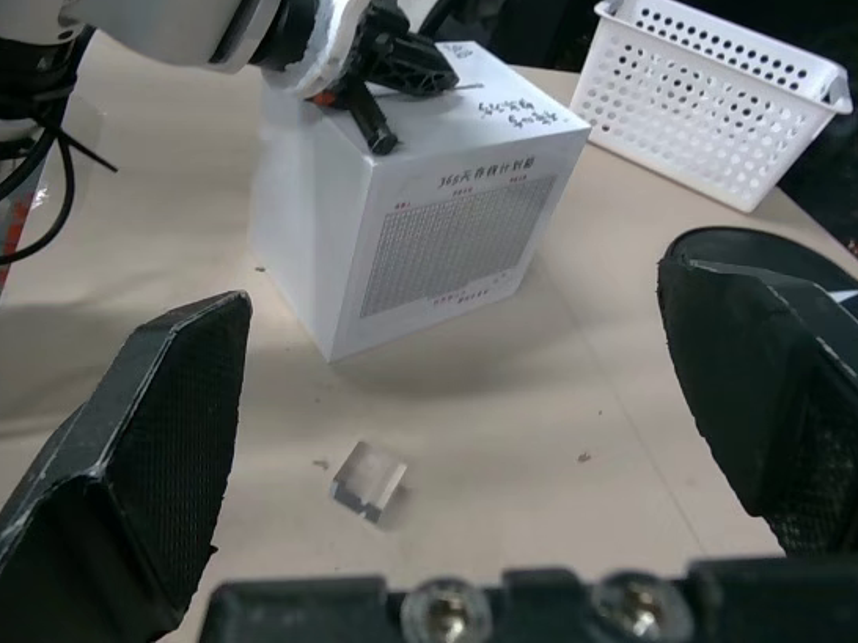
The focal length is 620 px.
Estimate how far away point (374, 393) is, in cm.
37.3
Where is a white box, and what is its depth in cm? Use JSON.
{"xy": [377, 246], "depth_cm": 34.6}
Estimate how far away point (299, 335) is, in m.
0.397
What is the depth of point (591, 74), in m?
0.676
